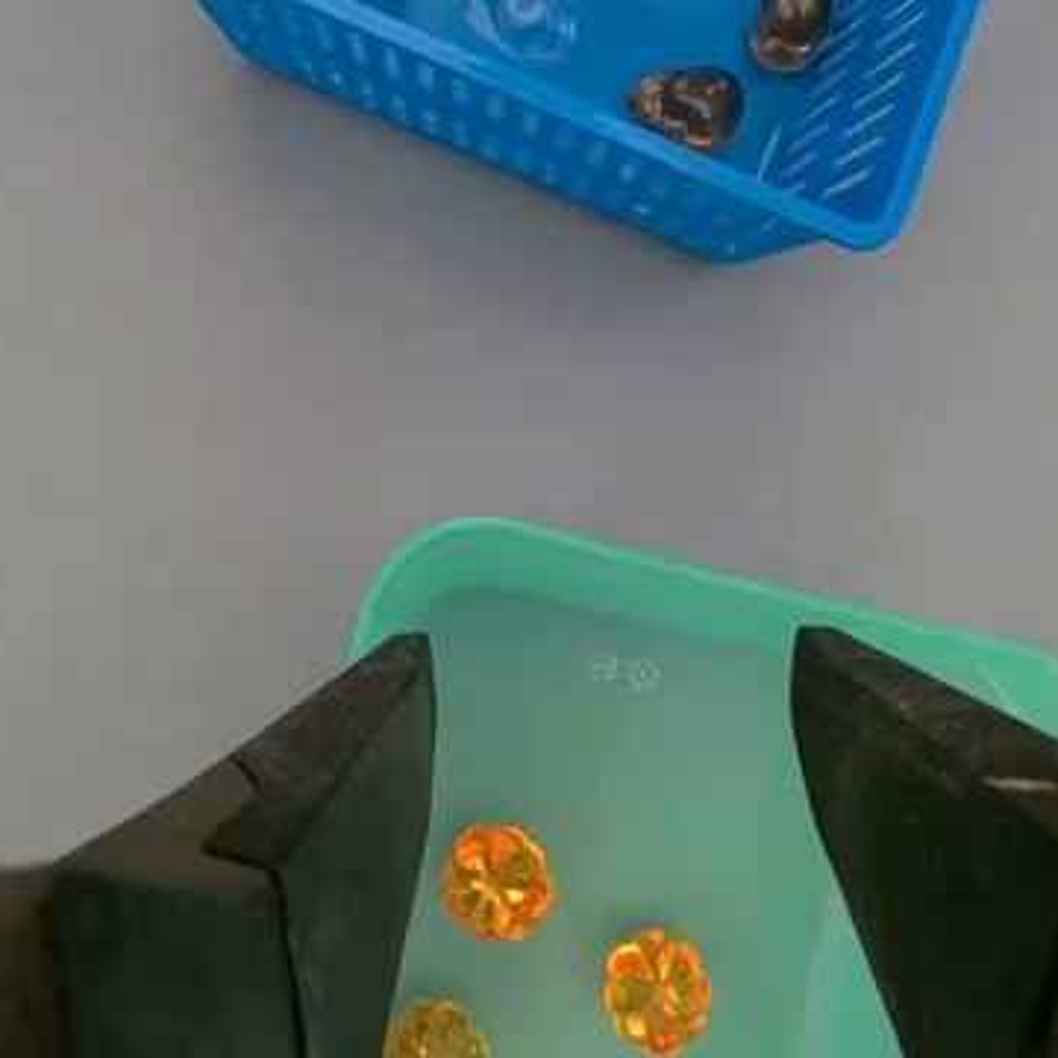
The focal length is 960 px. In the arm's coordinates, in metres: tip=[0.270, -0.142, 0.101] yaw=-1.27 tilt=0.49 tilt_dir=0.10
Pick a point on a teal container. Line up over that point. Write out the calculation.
Teal container: at (612, 650)
Where the gripper would land: (517, 673)
Error right in the image ~ 0.021 m
Error up in the image ~ 0.005 m
Image right, in the arm's axes = (cos(yaw), sin(yaw)) = (cos(-1.27), sin(-1.27)) = (0.296, -0.955)
Image up, in the arm's axes = (-sin(yaw), cos(yaw)) = (0.955, 0.296)
Move = error right * image right + error up * image up = 0.021 * (0.296, -0.955) + 0.005 * (0.955, 0.296) = (0.011, -0.019) m
New position = tip + move = (0.270, -0.142) + (0.011, -0.019) = (0.281, -0.161) m
Length of the move = sqrt(0.011**2 + (-0.019)**2) = 0.022 m
Lined up already (within 0.02 m)? 0.022 >= 0.02, so no
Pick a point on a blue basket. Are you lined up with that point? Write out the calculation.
Blue basket: at (501, 74)
Where the gripper would land: (517, 673)
Error right in the image ~ -0.010 m
Error up in the image ~ 0.104 m
Image right, in the arm's axes = (cos(yaw), sin(yaw)) = (cos(-1.27), sin(-1.27)) = (0.296, -0.955)
Image up, in the arm's axes = (-sin(yaw), cos(yaw)) = (0.955, 0.296)
Move = error right * image right + error up * image up = -0.010 * (0.296, -0.955) + 0.104 * (0.955, 0.296) = (0.096, 0.040) m
New position = tip + move = (0.270, -0.142) + (0.096, 0.040) = (0.366, -0.102) m
Length of the move = sqrt(0.096**2 + 0.040**2) = 0.104 m
Lined up (within 0.02 m)? 0.104 >= 0.02, so no
